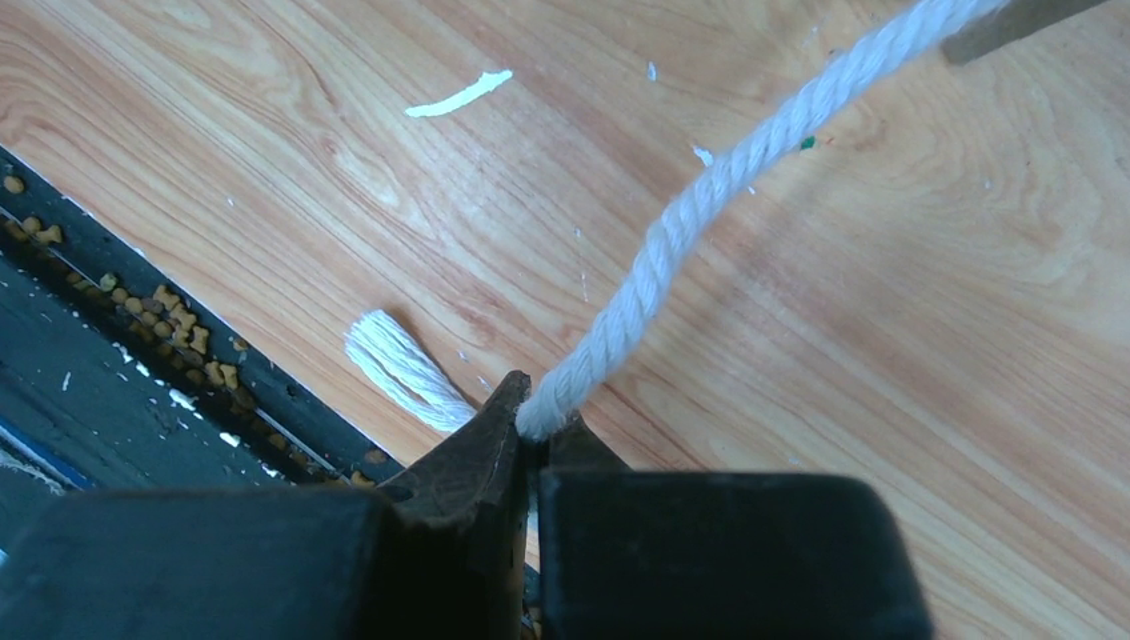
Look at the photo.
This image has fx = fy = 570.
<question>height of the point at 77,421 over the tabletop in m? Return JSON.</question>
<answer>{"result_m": 0.000}</answer>
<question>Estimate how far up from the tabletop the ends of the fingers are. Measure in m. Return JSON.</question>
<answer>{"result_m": 0.027}</answer>
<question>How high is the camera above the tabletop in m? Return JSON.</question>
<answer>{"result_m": 0.164}</answer>
